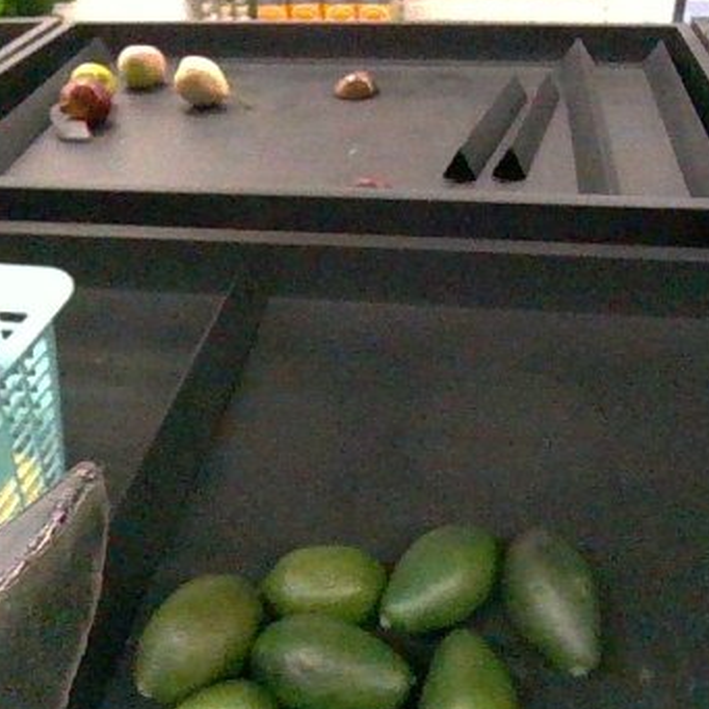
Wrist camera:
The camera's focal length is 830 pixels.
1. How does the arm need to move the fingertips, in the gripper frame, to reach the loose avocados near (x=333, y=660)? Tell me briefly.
Should be 3.4 centimetres to the left, 35.2 centimetres down and 24.4 centimetres forward.
